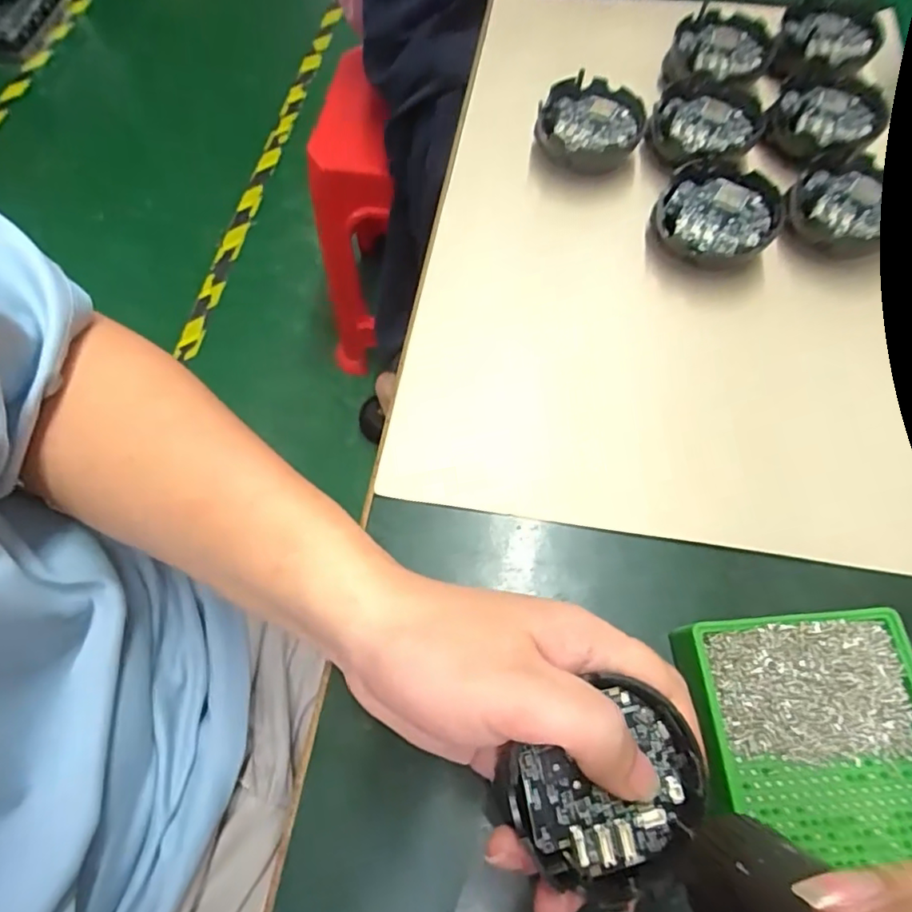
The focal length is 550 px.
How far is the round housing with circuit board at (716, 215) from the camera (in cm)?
34.5
